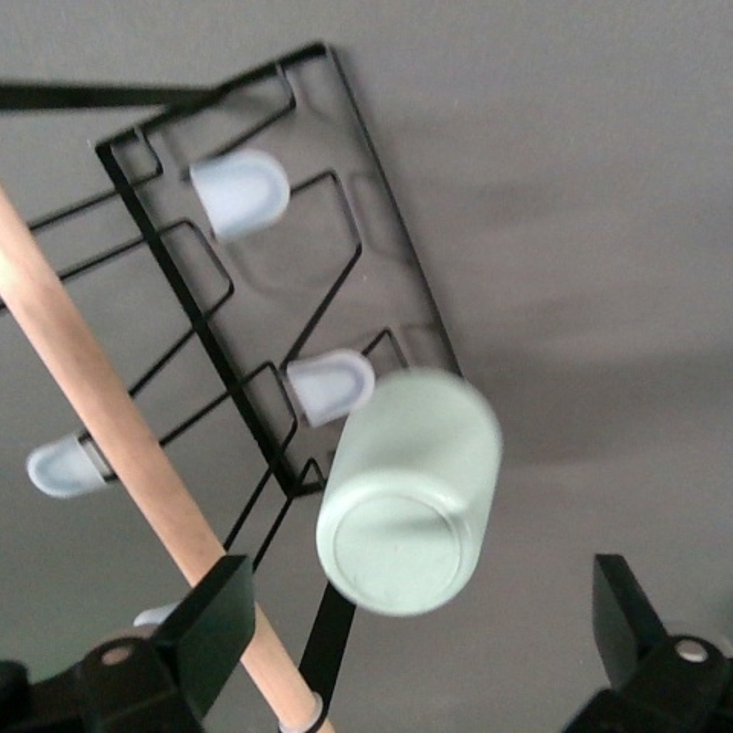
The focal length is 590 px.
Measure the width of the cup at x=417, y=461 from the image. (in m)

0.066 m

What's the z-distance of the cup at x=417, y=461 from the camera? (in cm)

Estimated at 22.9 cm.

